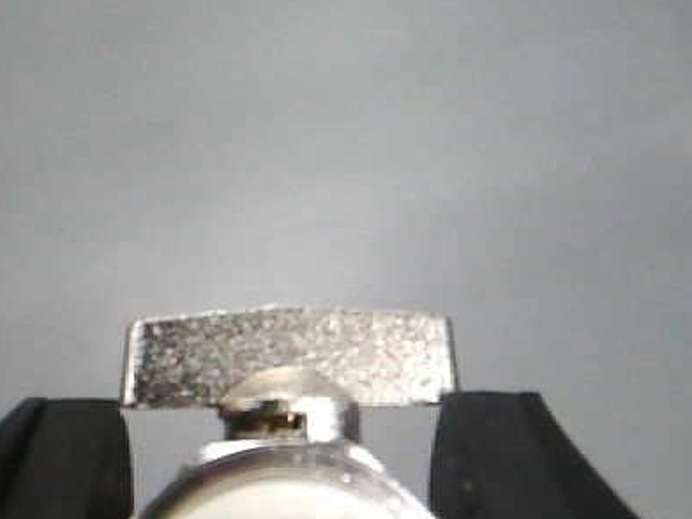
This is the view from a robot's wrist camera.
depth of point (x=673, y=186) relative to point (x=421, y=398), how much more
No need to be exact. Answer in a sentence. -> Point (x=673, y=186) is farther from the camera than point (x=421, y=398) by 1.2 metres.
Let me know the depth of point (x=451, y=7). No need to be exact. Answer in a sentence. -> From where the picture was taken, point (x=451, y=7) is about 1.6 metres away.
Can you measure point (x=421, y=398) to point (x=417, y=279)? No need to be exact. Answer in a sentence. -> The straight-line distance between point (x=421, y=398) and point (x=417, y=279) is 1.1 metres.
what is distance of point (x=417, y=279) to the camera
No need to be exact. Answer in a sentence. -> The depth of point (x=417, y=279) is 1.3 metres.
